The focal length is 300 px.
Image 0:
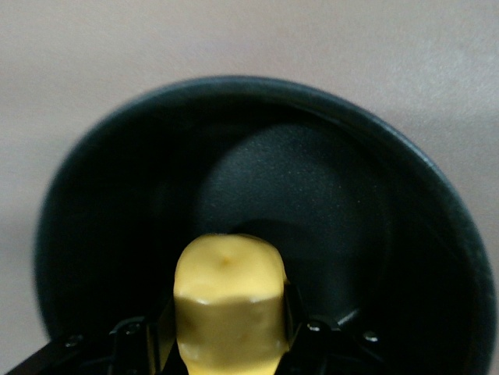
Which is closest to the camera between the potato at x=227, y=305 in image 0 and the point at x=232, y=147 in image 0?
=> potato at x=227, y=305 in image 0
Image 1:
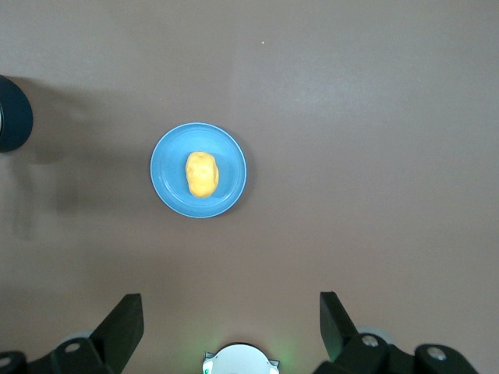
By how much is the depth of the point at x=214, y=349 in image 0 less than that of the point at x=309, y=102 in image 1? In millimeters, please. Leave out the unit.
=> 466
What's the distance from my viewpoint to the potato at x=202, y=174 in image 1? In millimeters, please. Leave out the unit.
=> 586
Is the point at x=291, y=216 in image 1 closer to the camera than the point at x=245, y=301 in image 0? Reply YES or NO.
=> NO
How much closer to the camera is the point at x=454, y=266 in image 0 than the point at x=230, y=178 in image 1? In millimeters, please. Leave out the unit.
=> 507
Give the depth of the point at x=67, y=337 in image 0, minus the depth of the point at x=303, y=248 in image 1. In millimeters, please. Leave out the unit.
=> -563
